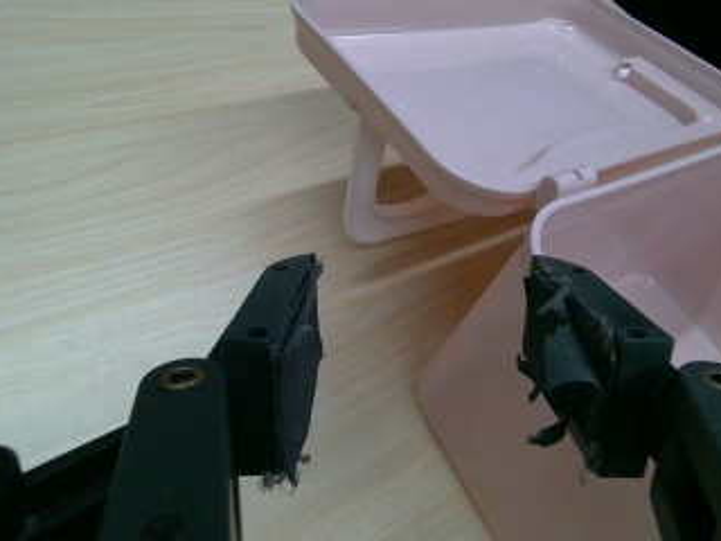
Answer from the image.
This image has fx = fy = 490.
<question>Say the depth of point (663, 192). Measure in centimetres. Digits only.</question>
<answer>20.7</answer>
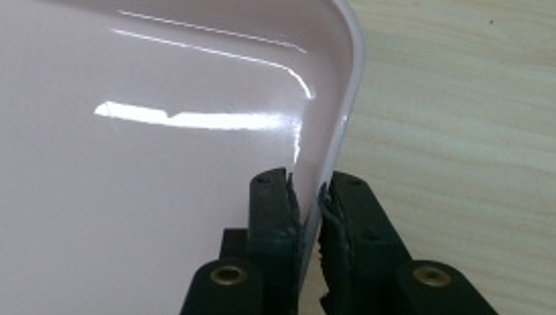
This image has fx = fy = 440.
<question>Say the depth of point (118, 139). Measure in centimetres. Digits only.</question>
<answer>19.1</answer>
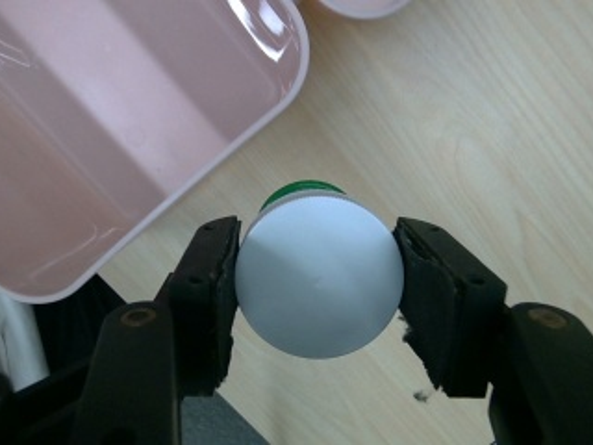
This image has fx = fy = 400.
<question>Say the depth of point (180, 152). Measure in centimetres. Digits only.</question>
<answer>27.0</answer>
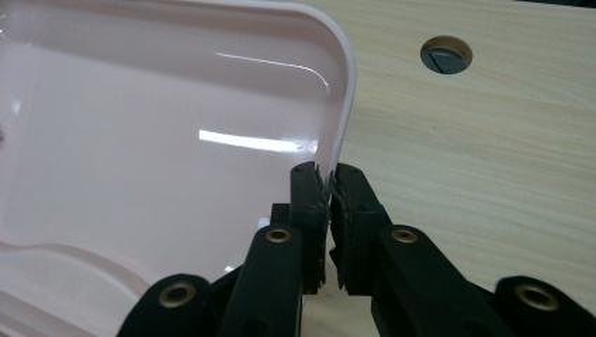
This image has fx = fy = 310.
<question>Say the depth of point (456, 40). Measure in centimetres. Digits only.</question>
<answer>31.3</answer>
